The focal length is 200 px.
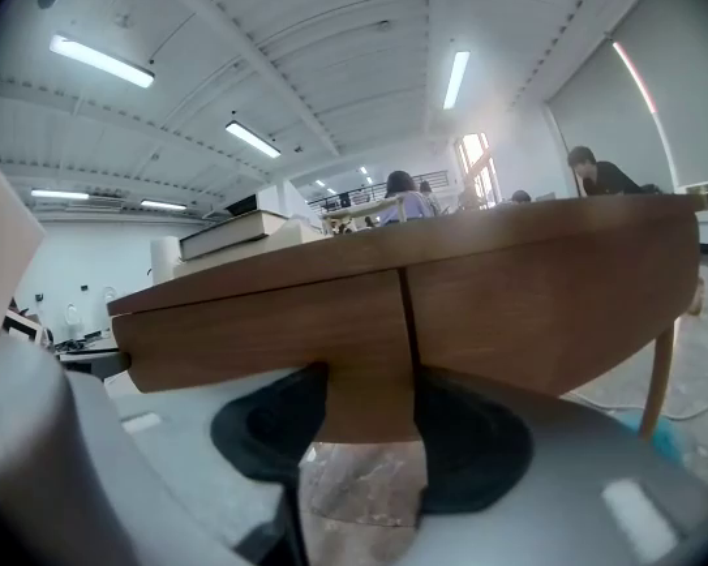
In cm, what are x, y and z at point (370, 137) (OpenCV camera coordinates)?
(31.8, -304.4, 348.7)

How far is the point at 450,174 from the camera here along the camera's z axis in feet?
14.667

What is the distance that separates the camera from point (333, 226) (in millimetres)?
899

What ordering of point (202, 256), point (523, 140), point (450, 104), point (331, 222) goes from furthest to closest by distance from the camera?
point (523, 140) > point (450, 104) > point (331, 222) > point (202, 256)

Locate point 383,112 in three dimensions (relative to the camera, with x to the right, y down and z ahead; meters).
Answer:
(0.486, -2.989, 2.721)

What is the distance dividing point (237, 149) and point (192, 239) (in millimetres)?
4168

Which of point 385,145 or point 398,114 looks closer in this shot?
point 398,114

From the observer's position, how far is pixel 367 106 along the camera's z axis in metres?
2.525

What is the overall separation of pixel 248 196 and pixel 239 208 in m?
0.789

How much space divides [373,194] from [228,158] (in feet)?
11.787

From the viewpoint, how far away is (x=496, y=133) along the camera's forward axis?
3.005 m

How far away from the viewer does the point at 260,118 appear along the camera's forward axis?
234.1 centimetres

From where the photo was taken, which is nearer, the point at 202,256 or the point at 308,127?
the point at 202,256

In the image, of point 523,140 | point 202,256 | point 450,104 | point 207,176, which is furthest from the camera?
point 207,176

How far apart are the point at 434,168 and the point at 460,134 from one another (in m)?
1.436

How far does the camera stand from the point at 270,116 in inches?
93.41

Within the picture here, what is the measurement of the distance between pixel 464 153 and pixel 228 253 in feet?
19.125

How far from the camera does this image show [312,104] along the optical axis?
2.320 meters

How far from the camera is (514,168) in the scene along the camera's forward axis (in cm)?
304.1

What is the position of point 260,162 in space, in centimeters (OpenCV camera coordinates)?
(-209.2, -258.8, 364.7)

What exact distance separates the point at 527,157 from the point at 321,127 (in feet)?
13.193

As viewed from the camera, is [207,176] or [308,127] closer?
[308,127]

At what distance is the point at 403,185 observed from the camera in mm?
1332
